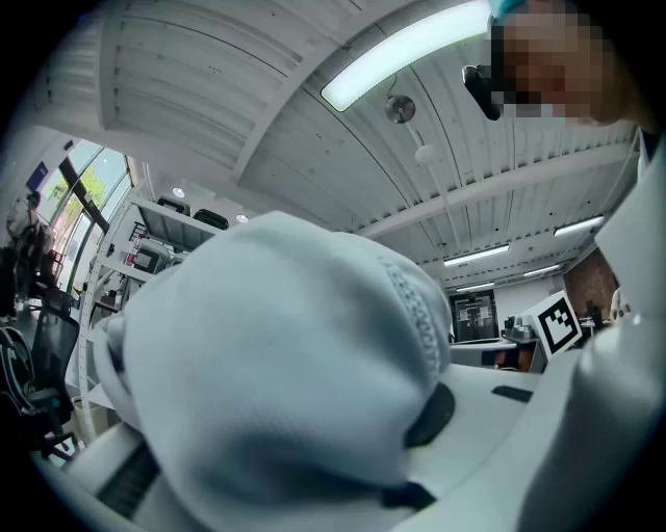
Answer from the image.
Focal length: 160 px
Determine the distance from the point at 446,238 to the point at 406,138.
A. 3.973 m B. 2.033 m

B

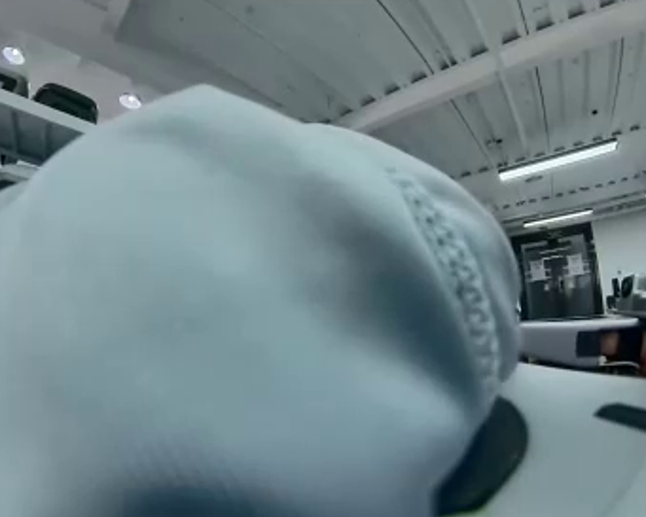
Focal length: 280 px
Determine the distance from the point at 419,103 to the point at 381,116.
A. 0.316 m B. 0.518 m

A

